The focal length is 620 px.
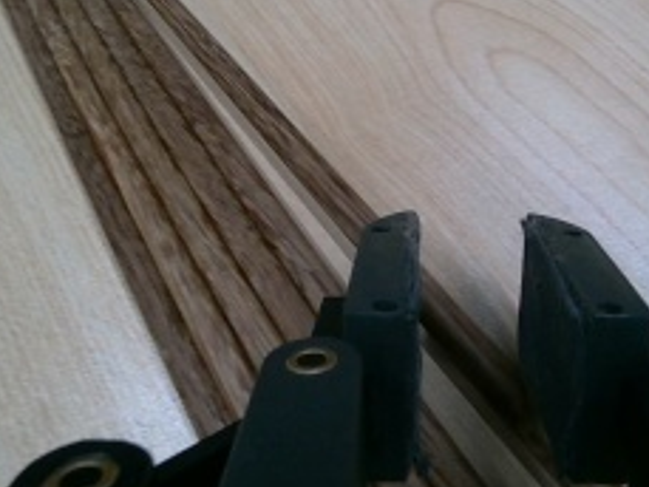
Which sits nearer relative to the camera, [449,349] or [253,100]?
[449,349]

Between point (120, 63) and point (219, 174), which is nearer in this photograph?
point (219, 174)

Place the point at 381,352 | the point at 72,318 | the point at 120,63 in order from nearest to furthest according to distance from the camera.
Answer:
the point at 381,352, the point at 72,318, the point at 120,63

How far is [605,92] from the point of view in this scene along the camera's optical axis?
5.00 inches

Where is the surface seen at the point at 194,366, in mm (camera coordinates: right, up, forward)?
(-24, -23, 120)

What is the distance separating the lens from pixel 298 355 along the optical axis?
7.2 cm

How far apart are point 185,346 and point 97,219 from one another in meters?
0.04

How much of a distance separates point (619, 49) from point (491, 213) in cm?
5.2

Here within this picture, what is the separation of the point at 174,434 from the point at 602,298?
8.0 centimetres

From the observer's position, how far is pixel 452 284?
115 mm

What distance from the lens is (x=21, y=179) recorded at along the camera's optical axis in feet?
0.50

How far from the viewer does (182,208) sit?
0.451 feet

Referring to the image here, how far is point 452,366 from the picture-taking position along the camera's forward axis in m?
0.11

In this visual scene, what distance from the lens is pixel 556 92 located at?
5.11 inches

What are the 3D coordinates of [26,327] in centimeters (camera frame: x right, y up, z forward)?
(-5.8, -1.7, 13.3)

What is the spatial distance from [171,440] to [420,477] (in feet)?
0.15

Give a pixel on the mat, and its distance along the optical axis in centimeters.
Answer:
(148, 174), 14.4 centimeters

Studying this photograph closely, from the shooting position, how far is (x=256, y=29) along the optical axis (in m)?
0.16
